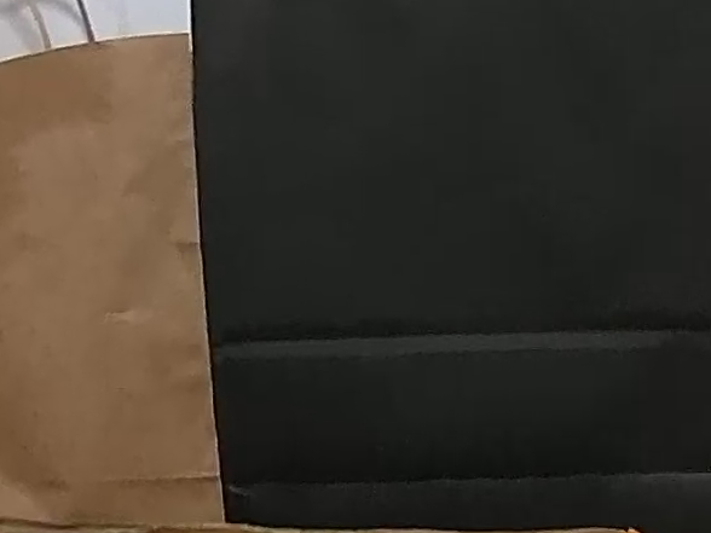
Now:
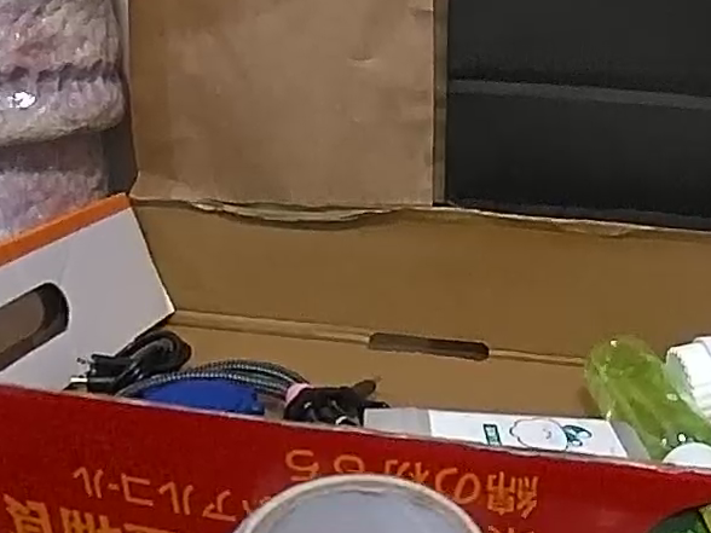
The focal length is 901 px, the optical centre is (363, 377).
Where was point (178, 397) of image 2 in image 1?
out of view
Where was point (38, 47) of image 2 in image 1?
out of view
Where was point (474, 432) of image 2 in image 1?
out of view
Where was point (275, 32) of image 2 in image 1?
[25, 283]
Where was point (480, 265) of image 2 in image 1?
out of view
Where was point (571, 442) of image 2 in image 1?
out of view
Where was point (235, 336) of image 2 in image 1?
out of view
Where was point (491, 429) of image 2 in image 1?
out of view
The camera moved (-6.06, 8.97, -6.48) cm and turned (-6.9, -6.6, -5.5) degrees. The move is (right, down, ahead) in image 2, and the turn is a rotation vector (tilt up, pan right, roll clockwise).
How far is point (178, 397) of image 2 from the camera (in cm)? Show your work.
Match in image 1: out of view, so can't triangulate
Depth ≈ 34.8 cm
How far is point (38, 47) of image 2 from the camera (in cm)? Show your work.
Match in image 1: out of view, so can't triangulate
Depth ≈ 49.0 cm
